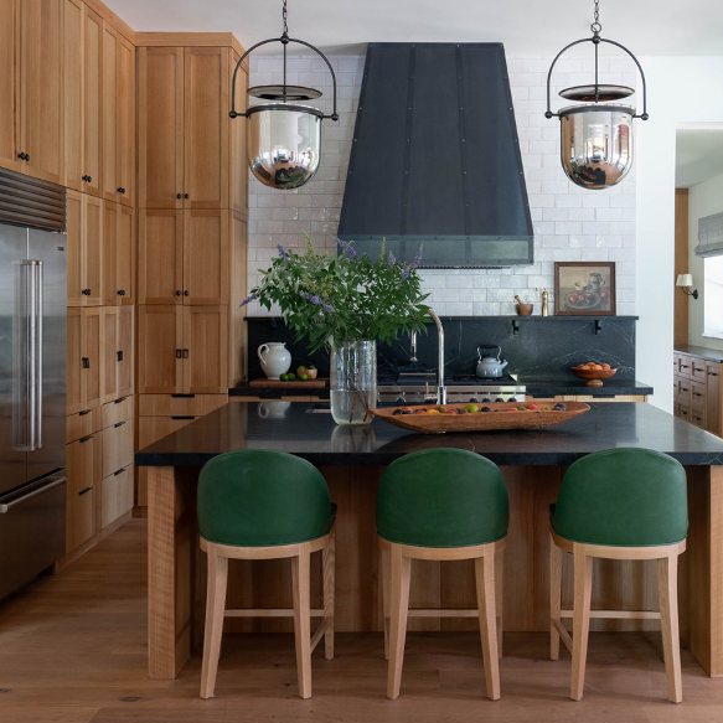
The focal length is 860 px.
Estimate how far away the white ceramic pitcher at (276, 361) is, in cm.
564.5
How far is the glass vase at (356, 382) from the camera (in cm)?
341.6
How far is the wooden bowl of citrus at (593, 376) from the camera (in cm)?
569.1
